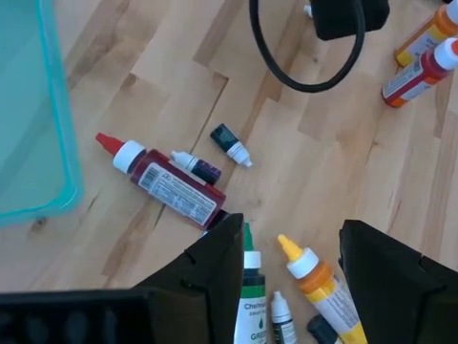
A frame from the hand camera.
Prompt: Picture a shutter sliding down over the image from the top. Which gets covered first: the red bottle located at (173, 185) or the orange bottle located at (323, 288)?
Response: the red bottle

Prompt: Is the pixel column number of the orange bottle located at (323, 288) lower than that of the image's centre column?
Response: no

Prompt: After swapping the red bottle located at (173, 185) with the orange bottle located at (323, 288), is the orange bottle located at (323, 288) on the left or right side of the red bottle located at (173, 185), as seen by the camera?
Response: left

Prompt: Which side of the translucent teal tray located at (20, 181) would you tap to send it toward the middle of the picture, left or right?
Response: left

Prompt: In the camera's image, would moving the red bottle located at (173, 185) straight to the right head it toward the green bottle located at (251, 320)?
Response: yes

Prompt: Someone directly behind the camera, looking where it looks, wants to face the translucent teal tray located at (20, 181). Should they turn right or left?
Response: left

